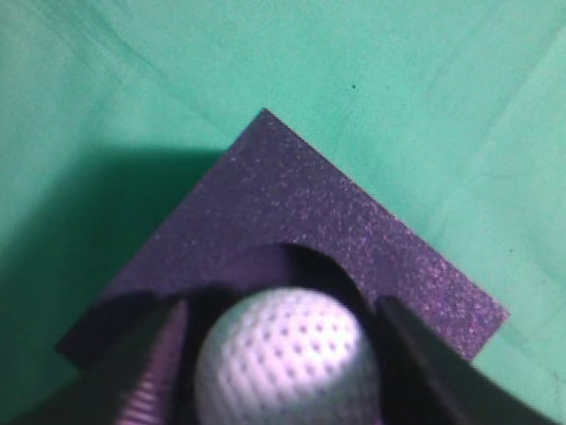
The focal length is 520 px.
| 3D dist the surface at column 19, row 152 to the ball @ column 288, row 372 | 17.1 cm |
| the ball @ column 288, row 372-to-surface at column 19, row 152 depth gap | 11.8 cm |
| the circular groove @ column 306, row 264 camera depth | 12.5 cm |
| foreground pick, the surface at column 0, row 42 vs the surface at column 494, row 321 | the surface at column 494, row 321 |
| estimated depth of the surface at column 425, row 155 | 22.9 cm |
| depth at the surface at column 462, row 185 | 22.9 cm |
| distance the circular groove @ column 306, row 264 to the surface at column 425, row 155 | 12.5 cm |
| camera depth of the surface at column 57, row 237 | 21.2 cm |
